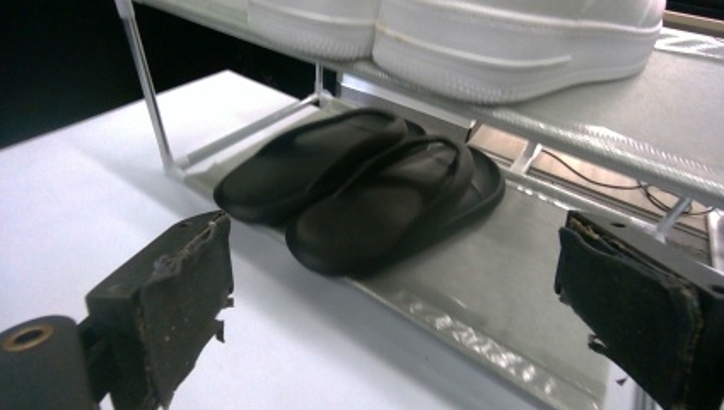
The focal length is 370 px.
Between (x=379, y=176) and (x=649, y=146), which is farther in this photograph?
(x=379, y=176)

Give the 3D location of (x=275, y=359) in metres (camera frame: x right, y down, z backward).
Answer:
(-0.062, 0.113, -0.269)

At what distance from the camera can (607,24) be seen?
19.1 centimetres

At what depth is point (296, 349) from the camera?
27.6cm

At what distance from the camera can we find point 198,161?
0.43 metres

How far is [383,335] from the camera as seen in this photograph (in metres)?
0.29

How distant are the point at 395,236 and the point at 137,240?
0.24m

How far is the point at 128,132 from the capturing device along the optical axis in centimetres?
47.1

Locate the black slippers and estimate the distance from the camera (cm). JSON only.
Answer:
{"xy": [367, 197], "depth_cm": 36.1}

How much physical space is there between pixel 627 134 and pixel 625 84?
87 mm

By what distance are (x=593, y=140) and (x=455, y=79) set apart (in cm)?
6.7

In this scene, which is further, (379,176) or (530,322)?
(379,176)

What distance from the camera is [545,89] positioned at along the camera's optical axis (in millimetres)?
188

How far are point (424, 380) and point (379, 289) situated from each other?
0.08 metres

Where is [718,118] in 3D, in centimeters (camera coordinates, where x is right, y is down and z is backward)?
(19.4, -4.7, -20.1)

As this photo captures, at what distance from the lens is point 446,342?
285 mm

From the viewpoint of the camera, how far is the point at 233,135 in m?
0.47

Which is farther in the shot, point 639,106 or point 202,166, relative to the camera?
point 202,166
